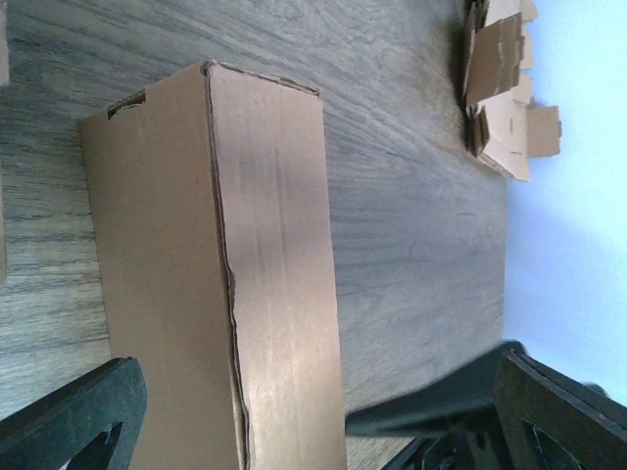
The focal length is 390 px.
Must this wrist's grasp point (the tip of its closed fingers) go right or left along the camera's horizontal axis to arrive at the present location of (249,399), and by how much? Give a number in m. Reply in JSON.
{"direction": "left", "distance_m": 0.021}

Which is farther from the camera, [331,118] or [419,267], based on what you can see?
[419,267]

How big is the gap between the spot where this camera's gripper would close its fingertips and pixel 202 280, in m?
0.05

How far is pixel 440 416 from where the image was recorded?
0.491 feet

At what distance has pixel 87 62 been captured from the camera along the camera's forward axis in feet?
0.53

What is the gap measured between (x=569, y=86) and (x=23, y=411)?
2.711ft

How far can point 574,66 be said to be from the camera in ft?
2.16

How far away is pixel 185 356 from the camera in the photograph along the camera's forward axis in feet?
0.41

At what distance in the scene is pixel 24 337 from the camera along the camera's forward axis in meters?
0.15

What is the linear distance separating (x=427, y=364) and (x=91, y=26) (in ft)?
1.40

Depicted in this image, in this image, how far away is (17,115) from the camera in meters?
0.14

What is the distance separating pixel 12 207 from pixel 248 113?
0.340 ft

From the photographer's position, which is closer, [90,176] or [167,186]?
[167,186]

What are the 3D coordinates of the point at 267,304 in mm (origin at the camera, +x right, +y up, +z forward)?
(-15, -20, 118)

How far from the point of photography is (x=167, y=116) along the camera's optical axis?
0.12 m

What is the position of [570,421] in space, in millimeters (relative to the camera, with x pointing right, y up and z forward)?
(45, -32, 67)

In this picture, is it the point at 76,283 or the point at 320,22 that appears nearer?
the point at 76,283

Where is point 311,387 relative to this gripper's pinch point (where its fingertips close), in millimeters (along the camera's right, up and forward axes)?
(-3, -18, 40)

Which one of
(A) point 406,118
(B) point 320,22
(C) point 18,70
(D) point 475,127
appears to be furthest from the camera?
(D) point 475,127

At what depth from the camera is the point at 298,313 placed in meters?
0.13

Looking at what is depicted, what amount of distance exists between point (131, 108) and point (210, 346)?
0.08 meters

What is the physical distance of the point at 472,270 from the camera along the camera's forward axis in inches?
21.57

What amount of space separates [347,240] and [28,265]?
21.2cm

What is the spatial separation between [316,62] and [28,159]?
7.69 inches

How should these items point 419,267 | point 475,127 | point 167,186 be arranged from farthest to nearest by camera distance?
point 475,127 > point 419,267 > point 167,186

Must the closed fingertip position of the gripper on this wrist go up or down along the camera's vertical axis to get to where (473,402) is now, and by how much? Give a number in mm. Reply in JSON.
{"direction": "down", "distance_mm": 29}

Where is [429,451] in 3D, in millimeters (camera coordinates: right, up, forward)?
(122, -233, 414)
